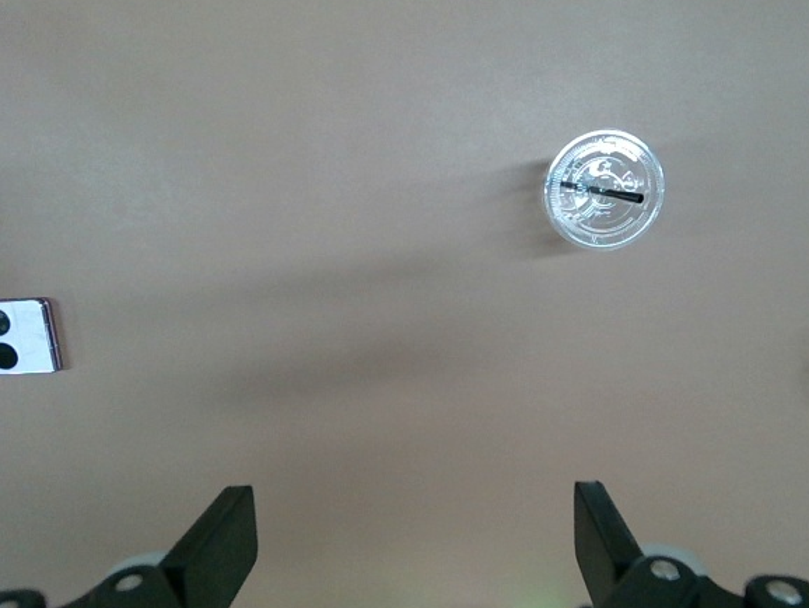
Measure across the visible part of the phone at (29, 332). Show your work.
True span ≈ 8.6 cm
Opposite edges: (28, 298), (31, 373)
Apparent span = √((31 - 28)² + (373 - 298)²) = 75 px
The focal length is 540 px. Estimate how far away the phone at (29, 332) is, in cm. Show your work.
Depth = focal length × true span / apparent span = 540 × 8.6 / 75 = 61.9 cm
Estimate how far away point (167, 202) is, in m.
0.59
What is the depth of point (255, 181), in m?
0.58
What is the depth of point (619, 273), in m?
0.60
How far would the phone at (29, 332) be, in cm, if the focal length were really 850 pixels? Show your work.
Depth = focal length × true span / apparent span = 850 × 8.6 / 75 = 97.5 cm
